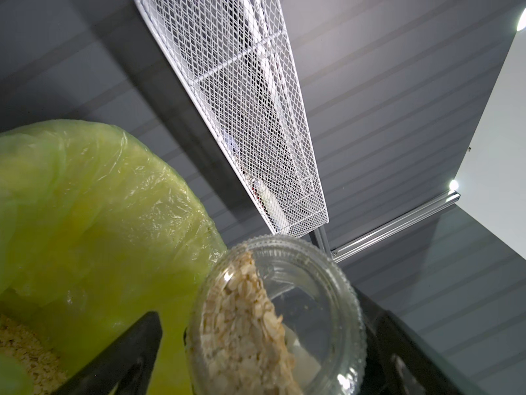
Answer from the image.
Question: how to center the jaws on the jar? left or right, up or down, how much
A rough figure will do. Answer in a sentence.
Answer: Lining up the fingers on the jar means moving them 2 cm right and 1 cm up.

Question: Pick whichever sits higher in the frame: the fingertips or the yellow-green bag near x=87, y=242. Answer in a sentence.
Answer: In the frame, the yellow-green bag near x=87, y=242 appears higher than the fingertips.

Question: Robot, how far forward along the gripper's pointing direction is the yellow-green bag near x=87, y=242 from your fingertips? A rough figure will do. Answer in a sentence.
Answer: The yellow-green bag lies ahead of the gripper tips, along the gripper axis, by 12 cm.

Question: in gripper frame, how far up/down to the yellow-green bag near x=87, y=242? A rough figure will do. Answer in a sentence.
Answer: The up/down move of the end effector in its own frame that lines it up with the yellow-green bag near x=87, y=242 is 5 cm down.

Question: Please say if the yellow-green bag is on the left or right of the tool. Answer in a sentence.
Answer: Aligning the TCP with the yellow-green bag requires a shift to the left.

